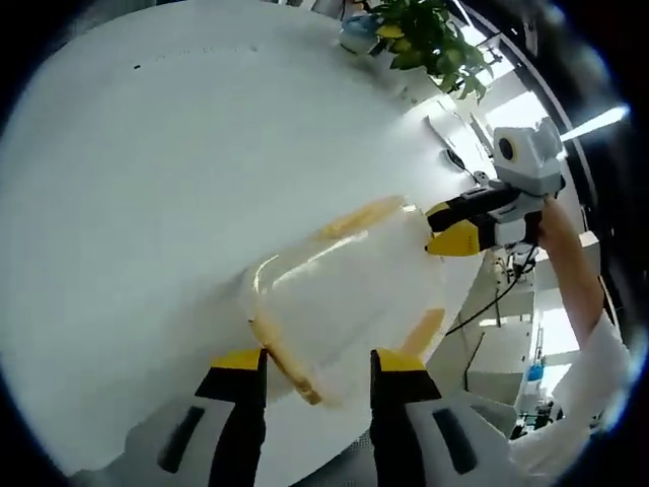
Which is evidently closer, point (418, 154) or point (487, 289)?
point (418, 154)

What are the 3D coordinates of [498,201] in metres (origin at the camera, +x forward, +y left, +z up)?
(0.167, -0.191, 0.053)

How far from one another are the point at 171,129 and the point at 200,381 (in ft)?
0.794

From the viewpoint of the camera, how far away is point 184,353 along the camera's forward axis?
12.8cm

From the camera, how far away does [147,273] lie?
0.128 m

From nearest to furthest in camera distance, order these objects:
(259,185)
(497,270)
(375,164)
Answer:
(259,185), (375,164), (497,270)

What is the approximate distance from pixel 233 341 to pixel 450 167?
62.8 centimetres

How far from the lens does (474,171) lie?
0.646 meters

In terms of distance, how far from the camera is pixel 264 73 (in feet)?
0.777

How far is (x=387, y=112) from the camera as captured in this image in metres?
0.381

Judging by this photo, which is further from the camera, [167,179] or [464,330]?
[464,330]

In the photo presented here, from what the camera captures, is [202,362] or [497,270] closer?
[202,362]

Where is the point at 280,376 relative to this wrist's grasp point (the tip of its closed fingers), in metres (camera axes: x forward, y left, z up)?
(0.038, 0.033, -0.060)

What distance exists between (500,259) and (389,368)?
3998mm

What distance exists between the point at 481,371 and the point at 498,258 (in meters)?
2.170

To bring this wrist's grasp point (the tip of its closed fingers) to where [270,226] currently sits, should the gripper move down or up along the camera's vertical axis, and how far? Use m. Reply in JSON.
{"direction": "up", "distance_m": 0.073}

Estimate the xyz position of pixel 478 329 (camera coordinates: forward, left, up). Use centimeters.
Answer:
(192.0, -187.7, -93.3)

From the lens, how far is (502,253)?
106.57 inches

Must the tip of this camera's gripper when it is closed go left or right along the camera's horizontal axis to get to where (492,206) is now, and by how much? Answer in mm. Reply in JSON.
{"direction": "right", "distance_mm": 188}

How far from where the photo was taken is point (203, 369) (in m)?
0.133

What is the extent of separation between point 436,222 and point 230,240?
8.05 inches

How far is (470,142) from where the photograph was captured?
2.742ft

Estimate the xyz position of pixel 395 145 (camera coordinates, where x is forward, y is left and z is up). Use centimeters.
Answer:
(34.7, -14.0, 19.6)

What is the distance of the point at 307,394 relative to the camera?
3.97 inches

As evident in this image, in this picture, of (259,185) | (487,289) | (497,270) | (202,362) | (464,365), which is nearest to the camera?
(202,362)

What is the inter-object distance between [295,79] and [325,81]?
0.221 ft

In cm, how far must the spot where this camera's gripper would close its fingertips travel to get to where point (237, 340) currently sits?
7.5
